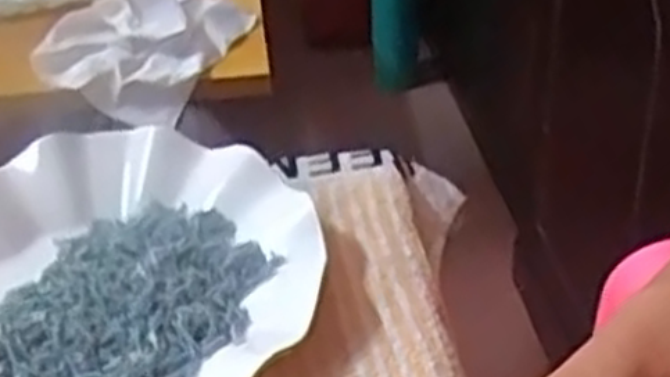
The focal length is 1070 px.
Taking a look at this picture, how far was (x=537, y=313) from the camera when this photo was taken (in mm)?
988

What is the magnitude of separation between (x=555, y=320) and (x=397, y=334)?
558 mm

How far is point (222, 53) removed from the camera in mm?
638

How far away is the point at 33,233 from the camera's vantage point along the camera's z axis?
19.20 inches

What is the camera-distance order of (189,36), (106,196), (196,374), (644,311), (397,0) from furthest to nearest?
(397,0), (189,36), (106,196), (196,374), (644,311)

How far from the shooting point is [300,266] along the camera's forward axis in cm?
44.5

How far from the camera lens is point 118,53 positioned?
61.9 cm

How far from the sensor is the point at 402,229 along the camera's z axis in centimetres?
48.6

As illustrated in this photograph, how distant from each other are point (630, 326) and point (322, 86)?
1.398m

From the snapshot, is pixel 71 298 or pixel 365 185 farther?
pixel 365 185

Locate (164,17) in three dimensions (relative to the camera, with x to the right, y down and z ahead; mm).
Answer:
(-99, -100, 626)

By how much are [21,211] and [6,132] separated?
13.9cm

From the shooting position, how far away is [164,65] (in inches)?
24.06

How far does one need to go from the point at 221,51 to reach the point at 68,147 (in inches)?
5.96

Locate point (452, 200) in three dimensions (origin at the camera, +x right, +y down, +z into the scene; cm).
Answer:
(6.1, 0.6, 54.9)

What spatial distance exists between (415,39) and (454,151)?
6.89 inches

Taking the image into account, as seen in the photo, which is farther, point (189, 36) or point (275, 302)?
point (189, 36)

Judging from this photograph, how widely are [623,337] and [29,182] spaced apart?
28.8 centimetres

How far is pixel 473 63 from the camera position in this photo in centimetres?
128.0

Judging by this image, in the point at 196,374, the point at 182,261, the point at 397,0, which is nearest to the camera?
the point at 196,374

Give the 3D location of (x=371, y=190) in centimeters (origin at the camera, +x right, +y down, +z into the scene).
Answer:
(1.7, 0.1, 51.3)

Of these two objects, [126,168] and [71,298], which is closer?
[71,298]

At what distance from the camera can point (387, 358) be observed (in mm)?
425
